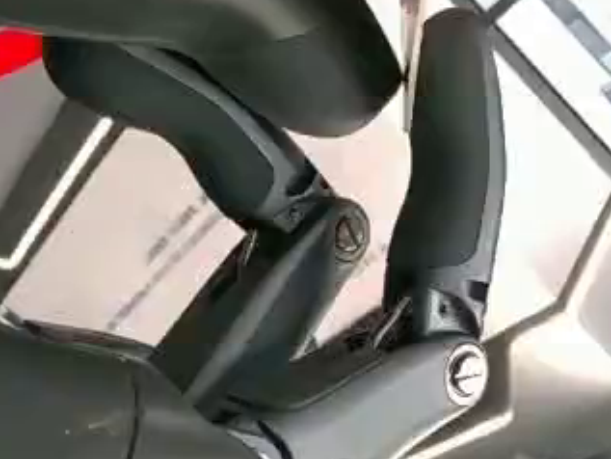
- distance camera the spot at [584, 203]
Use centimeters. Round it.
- The depth is 372 cm.
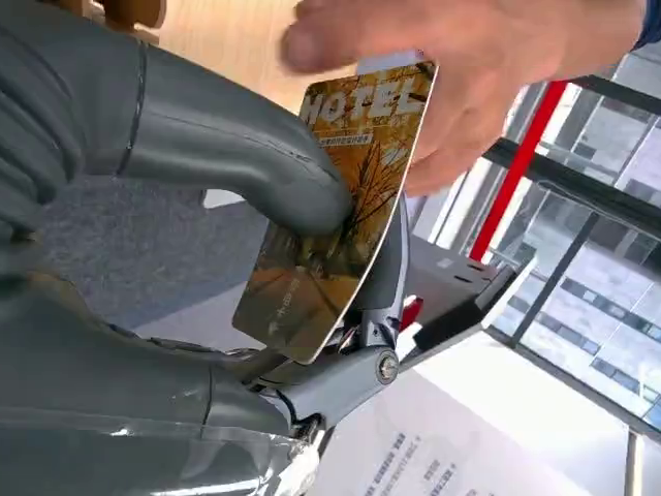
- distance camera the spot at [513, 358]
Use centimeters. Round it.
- The depth is 362 cm.
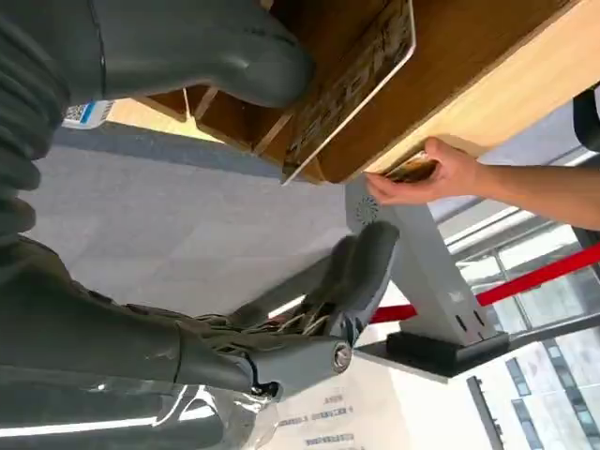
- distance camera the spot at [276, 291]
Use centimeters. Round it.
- The depth is 401 cm.
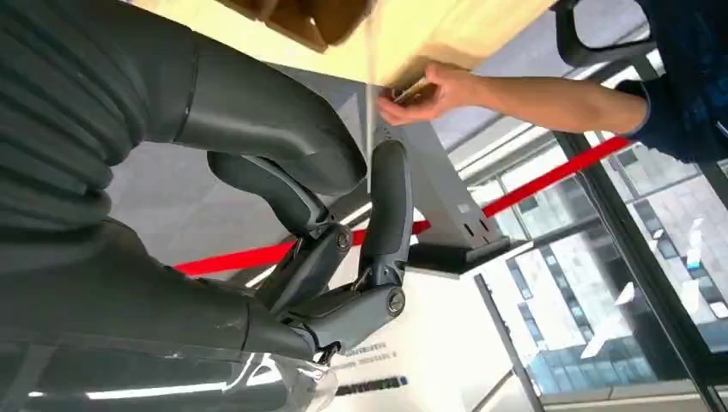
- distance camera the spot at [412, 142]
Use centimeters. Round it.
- The depth is 125 cm.
